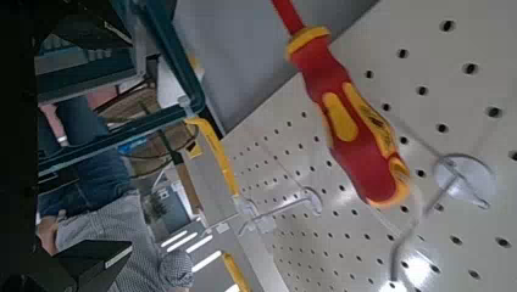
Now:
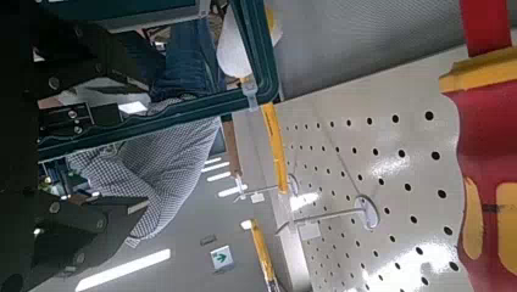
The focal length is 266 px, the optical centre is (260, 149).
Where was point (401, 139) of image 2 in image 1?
[312, 128]
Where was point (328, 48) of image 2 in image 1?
[249, 83]
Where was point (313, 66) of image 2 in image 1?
[242, 100]
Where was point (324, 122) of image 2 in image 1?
[260, 139]
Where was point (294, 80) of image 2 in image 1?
[231, 118]
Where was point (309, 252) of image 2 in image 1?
[284, 270]
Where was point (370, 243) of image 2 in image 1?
[323, 228]
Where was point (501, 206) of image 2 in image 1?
[328, 107]
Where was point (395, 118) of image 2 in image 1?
[304, 115]
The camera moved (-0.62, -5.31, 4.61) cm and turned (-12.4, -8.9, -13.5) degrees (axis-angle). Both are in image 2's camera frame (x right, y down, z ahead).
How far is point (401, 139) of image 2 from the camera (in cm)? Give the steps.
Match in image 1: (312, 128)
Lens distortion: small
With the camera's turn undone = (312, 128) rotated by (12.4, 8.9, 13.5) degrees = (370, 85)
Parallax in y = 85 - 139 = -54 px
Pixels from centre = 85 - 149 = -64 px
Depth = (focal length × move down - pixels from centre × move ahead) / parallax = (266 × (-5.31) - (-64) × 4.61) / (-54) = (-1412.46 - (-295.04)) / (-54) = -1117.42 / (-54) = 20.7 cm
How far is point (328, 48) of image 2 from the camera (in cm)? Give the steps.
Match in image 1: (249, 83)
Lens distortion: small
With the camera's turn undone = (249, 83) rotated by (12.4, 8.9, 13.5) degrees = (316, 21)
Parallax in y = 21 - 48 = -27 px
Pixels from centre = 21 - 149 = -128 px
Depth = (focal length × move down - pixels from centre × move ahead) / parallax = (266 × (-5.31) - (-128) × 4.61) / (-27) = (-1412.46 - (-590.08)) / (-27) = -822.38 / (-27) = 30.5 cm
